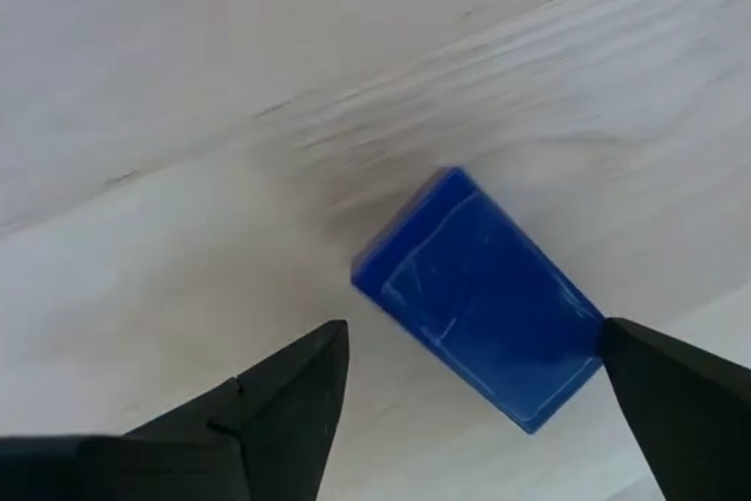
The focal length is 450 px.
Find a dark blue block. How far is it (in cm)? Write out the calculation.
Location: (477, 312)
Edges: (396, 217), (579, 389)
Size in pixels = √((579 − 396)² + (389 − 217)²) = 251 px
Actual size ≈ 5.9 cm
Depth = focal length × actual size ÷ size in pixels = 450 × 5.9 ÷ 251 = 10.6 cm
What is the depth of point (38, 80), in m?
0.087
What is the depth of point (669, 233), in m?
0.114
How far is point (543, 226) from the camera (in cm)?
10.9
